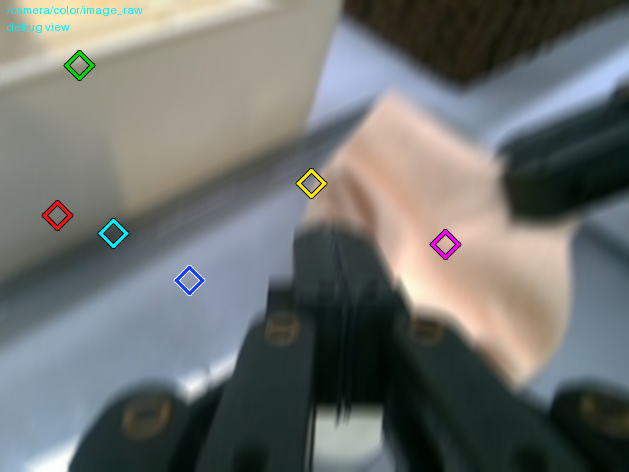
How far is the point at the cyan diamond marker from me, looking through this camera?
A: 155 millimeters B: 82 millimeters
A
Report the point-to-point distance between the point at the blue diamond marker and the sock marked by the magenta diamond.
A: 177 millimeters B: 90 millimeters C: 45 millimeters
B
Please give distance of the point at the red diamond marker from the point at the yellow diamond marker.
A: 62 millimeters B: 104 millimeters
B
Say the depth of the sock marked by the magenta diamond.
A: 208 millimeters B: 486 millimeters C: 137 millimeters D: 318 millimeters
C
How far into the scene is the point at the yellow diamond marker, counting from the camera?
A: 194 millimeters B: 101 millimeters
A
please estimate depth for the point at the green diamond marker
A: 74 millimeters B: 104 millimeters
B
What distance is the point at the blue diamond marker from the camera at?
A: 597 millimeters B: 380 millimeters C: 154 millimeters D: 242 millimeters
C
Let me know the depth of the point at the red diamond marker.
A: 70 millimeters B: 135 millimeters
B
